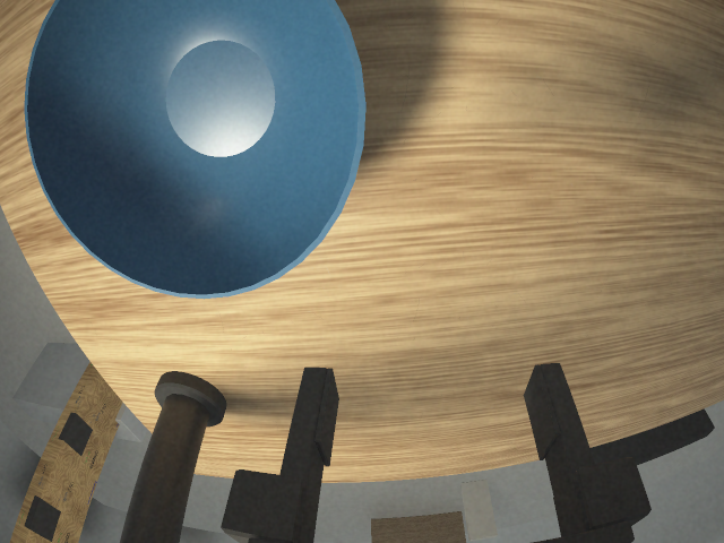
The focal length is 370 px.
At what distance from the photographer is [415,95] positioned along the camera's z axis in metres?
0.206

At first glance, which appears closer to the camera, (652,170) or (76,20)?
(76,20)

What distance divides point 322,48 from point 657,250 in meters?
0.329

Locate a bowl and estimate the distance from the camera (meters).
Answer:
[196,135], 0.218 meters

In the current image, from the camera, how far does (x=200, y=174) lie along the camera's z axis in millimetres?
230

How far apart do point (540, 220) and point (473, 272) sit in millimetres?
68

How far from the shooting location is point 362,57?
0.193 meters

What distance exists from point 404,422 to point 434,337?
15.1cm

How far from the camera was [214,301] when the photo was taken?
0.307m

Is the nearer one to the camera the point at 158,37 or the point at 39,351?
the point at 158,37

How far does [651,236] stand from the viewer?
255mm

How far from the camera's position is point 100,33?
14.1 centimetres

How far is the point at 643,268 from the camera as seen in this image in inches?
10.84

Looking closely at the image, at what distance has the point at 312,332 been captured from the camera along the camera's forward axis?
32.5cm

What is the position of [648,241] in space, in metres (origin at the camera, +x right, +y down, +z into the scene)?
(0.259, -0.028, 0.258)

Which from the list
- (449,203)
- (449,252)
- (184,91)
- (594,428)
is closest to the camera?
(184,91)

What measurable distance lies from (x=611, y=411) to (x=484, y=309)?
0.336 meters

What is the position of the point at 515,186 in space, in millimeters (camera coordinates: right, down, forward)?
(108, -61, 238)
